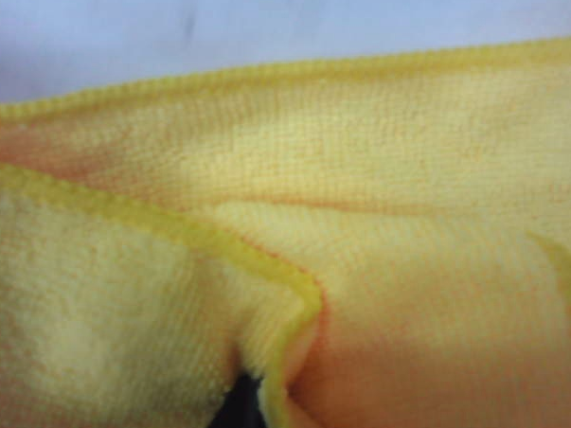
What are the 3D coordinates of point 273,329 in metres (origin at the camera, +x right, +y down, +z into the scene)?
(-0.003, 0.024, 0.091)

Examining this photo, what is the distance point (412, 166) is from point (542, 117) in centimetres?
3.1

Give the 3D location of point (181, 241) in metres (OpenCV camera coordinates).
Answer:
(-0.023, 0.006, 0.095)

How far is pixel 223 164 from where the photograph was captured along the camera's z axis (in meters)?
0.096

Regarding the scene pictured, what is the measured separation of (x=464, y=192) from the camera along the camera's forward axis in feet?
0.316

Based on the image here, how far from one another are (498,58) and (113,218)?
9.3 cm

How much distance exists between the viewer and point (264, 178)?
0.096 meters

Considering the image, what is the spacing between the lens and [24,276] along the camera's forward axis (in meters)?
0.094

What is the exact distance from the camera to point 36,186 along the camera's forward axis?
3.77 inches

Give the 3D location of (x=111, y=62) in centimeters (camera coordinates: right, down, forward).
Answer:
(-4.0, -3.4, 9.9)

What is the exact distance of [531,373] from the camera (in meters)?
0.092

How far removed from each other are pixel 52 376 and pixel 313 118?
0.254 ft

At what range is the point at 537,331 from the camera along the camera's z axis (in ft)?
0.303

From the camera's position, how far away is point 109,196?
9.6 cm

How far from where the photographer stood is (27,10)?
0.319ft

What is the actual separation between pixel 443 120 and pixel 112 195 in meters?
0.076

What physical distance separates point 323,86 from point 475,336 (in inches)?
2.52

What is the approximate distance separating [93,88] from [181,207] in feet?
0.109
